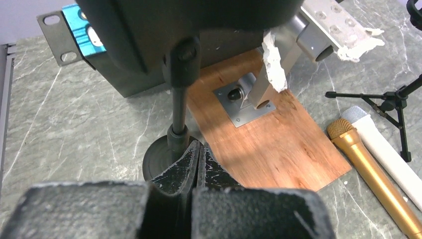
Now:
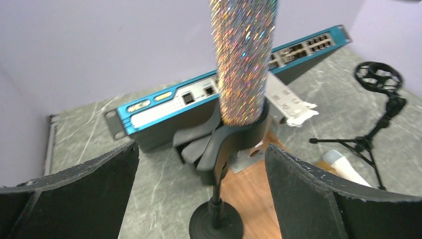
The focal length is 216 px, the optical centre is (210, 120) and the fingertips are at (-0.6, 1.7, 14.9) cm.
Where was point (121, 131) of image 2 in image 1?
[72, 51]
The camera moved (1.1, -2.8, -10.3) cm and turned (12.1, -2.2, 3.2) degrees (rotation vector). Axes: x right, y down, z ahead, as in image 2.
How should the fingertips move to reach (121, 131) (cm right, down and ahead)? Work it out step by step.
In image 1: (72, 51)
Lens distortion: small
With the camera's turn undone = (72, 51) rotated by (-12.1, 2.2, -3.2) degrees = (86, 107)
Disparity in x = 86 − 121 = -35 px
Pixels from centre = 86 − 210 = -124 px
Depth = (focal length × move right − pixels from centre × move ahead) ÷ disparity = (216 × 1.1 − (-124) × (-10.3)) ÷ (-35) = (237.6 − 1277.2) ÷ (-35) = -1039.6 ÷ (-35) = 29.7 cm
Right of the camera = (x − centre x) × depth ÷ focal length = (121 − 210) × 29.7 ÷ 216 = -12.2 cm
Down from the camera = (y − centre y) × depth ÷ focal length = (131 − 120) × 29.7 ÷ 216 = 1.5 cm
From the fingertips = (right, down, depth) − fingertips = (-12.2, 1.5, 29.7) − (-0.6, 1.7, 14.9) = (-11.6, -0.2, 14.8) cm
Between the fingers? no
